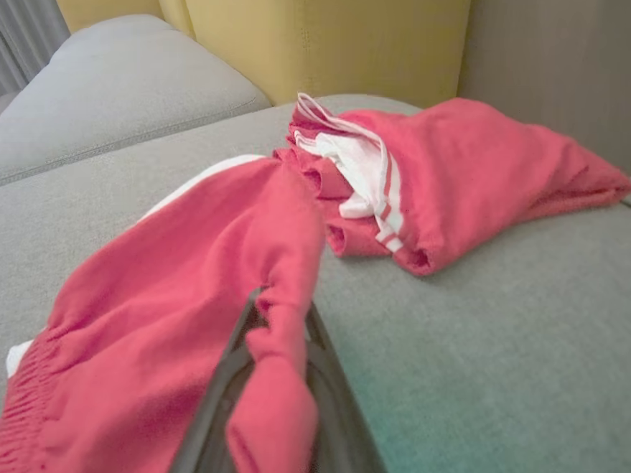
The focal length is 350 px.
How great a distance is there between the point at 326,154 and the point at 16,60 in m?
3.712

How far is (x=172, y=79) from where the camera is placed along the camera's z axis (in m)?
0.671

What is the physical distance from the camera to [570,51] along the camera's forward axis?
1.651ft

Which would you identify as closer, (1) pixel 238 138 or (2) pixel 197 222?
(2) pixel 197 222

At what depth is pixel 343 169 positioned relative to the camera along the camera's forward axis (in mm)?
235

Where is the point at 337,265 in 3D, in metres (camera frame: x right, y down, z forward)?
(0.012, 0.016, 0.203)

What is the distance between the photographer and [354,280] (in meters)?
0.194

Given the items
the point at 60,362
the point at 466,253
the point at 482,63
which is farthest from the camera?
the point at 482,63

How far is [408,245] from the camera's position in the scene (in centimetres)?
19.6

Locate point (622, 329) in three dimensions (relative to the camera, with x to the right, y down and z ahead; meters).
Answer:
(0.138, 0.042, 0.168)

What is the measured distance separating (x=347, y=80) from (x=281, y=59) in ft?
0.368

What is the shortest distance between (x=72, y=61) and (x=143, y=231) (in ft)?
3.804

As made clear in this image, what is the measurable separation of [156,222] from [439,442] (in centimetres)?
13.8

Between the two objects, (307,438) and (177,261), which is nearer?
(307,438)

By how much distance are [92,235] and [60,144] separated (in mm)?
393

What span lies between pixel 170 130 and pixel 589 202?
1.738 feet

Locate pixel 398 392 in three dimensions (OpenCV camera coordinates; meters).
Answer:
(0.035, 0.066, 0.148)

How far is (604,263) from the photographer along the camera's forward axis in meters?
0.200

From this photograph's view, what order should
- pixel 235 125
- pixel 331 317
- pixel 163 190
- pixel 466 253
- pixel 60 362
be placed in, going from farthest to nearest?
pixel 235 125, pixel 163 190, pixel 466 253, pixel 331 317, pixel 60 362

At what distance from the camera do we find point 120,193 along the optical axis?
281mm

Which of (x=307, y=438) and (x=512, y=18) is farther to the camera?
(x=512, y=18)

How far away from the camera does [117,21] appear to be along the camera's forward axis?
1.874 metres

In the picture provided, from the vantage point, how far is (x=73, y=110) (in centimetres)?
58.4
